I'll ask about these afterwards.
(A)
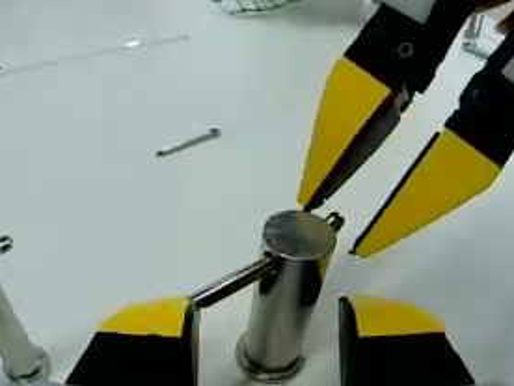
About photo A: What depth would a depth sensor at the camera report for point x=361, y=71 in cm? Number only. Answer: 11.6
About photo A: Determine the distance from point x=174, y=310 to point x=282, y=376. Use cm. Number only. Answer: 6.1
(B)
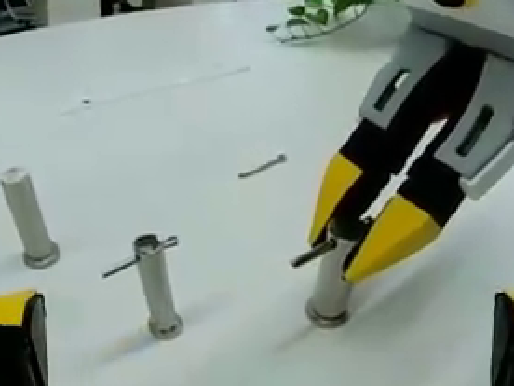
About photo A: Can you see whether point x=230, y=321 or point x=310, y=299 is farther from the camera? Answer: point x=230, y=321
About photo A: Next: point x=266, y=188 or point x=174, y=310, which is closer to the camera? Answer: point x=174, y=310
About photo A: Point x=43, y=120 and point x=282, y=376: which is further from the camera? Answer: point x=43, y=120
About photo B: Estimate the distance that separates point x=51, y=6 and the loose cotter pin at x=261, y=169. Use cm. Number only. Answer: 276.0
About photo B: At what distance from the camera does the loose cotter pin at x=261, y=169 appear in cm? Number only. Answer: 34.4
